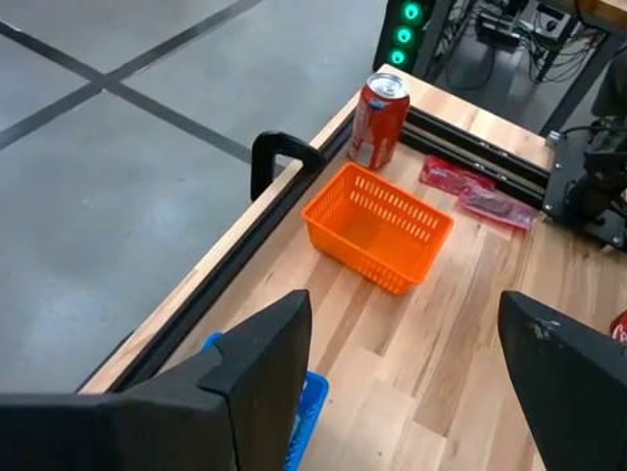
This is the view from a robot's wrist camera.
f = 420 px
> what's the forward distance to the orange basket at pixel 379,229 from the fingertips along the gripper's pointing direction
~42.6 cm
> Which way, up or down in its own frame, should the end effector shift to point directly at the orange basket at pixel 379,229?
down
